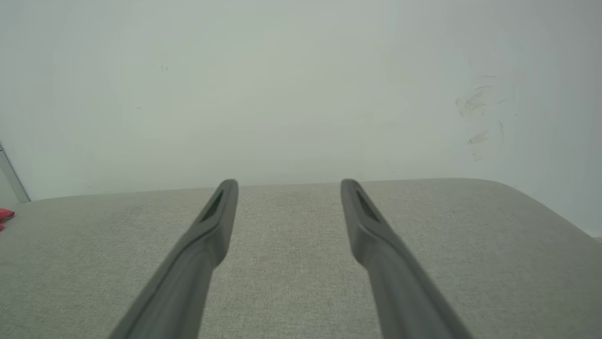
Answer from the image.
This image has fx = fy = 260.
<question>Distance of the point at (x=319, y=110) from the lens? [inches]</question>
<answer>It's roughly 25.4 in from the lens.</answer>
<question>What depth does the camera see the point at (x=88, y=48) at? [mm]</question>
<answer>Somewhere near 623 mm.</answer>
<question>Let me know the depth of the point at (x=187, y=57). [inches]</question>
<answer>Somewhere near 24.4 in.</answer>
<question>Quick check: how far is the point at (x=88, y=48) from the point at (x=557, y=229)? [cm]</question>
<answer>Straight line: 101.1 cm.</answer>
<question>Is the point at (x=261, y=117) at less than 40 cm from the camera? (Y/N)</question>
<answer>N</answer>
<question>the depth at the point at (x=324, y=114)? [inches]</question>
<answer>About 25.5 in from the camera.</answer>
